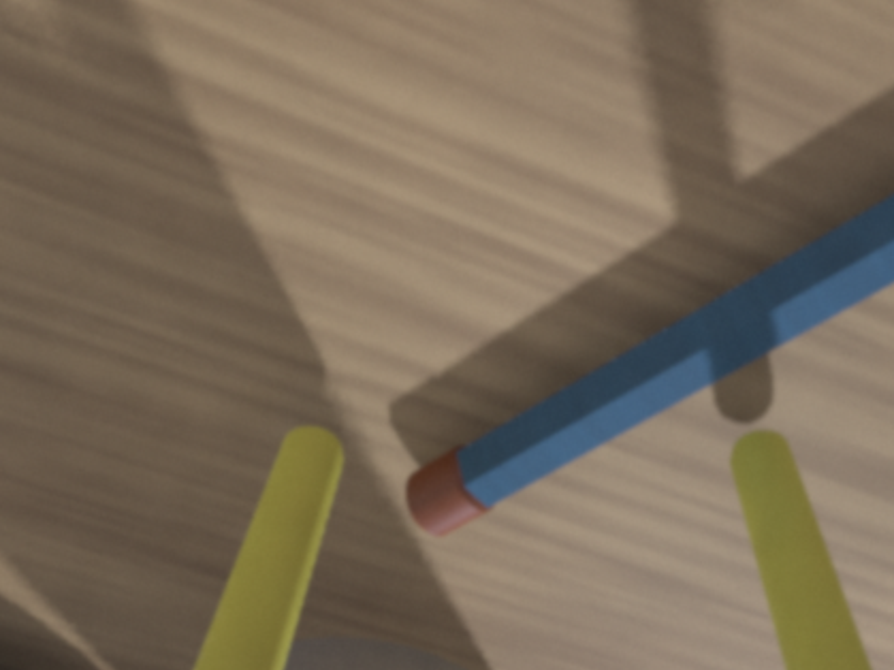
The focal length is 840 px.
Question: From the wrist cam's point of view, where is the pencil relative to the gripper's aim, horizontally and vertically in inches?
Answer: 1.1 inches right, 1.0 inches up

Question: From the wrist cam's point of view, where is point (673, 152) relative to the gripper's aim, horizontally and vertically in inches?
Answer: 0.7 inches right, 1.7 inches up

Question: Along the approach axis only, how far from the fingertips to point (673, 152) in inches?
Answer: 0.2 inches

